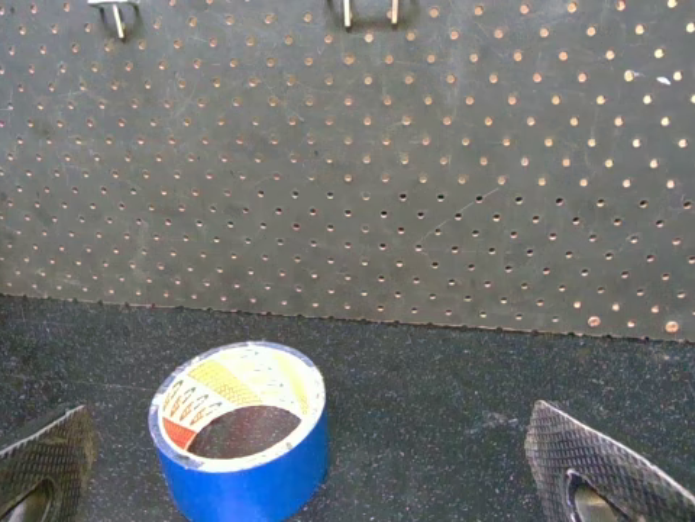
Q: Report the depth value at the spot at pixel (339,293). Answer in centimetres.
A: 37 centimetres
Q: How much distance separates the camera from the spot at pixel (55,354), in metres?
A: 0.35 metres
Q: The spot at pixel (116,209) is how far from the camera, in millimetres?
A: 366 millimetres
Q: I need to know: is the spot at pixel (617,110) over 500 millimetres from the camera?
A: Nope
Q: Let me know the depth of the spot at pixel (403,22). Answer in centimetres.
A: 29 centimetres
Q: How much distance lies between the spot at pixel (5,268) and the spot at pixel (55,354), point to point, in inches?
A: 5 inches
